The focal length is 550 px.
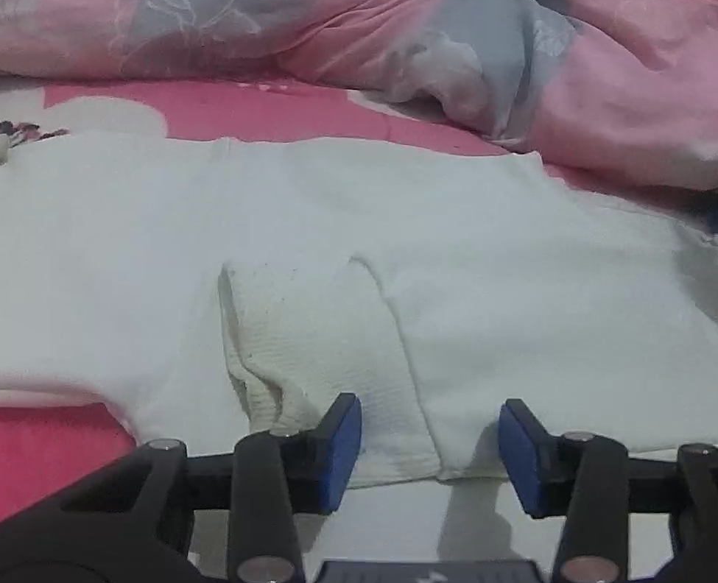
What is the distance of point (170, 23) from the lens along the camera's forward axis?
1.104 ft

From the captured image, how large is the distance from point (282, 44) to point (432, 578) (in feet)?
1.409

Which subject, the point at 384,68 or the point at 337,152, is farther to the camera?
the point at 384,68

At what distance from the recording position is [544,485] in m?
0.099

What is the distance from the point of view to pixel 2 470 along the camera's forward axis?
0.123 meters

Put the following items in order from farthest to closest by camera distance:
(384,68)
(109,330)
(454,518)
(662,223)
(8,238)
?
(384,68)
(662,223)
(8,238)
(109,330)
(454,518)

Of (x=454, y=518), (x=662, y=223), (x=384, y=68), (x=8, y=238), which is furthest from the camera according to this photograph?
(x=384, y=68)

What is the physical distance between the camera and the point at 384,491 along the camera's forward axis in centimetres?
14.8

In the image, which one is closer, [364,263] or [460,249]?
[364,263]

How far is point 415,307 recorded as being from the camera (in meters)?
0.200

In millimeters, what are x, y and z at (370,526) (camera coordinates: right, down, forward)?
(2, 63, 138)

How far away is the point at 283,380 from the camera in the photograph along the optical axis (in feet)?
0.551

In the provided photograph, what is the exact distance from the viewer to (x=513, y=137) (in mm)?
411

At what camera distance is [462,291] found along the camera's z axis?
0.214 m

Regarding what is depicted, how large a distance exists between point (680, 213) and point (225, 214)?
33.3 cm

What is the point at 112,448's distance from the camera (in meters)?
0.141

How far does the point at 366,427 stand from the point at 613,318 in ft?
0.425

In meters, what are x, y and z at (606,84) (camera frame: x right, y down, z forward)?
(0.189, -0.163, 0.374)

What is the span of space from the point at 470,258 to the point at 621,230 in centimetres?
14.0

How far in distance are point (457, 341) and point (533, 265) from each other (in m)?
0.077

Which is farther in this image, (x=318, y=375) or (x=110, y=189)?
(x=110, y=189)

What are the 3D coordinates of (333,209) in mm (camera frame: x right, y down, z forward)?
(-12, -38, 256)

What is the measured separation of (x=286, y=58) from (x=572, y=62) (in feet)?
0.780
